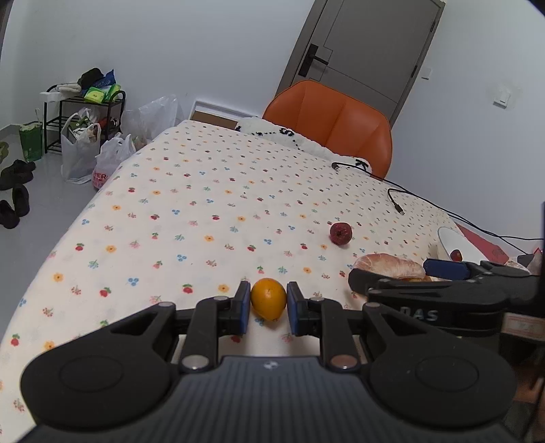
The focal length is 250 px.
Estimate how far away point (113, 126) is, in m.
1.311
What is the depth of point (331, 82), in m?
1.426
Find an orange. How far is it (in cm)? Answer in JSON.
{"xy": [267, 295], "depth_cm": 14.4}
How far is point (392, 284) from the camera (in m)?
0.144
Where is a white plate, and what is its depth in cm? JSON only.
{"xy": [451, 240], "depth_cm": 35.6}
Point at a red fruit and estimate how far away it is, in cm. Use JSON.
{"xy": [341, 231], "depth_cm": 25.8}
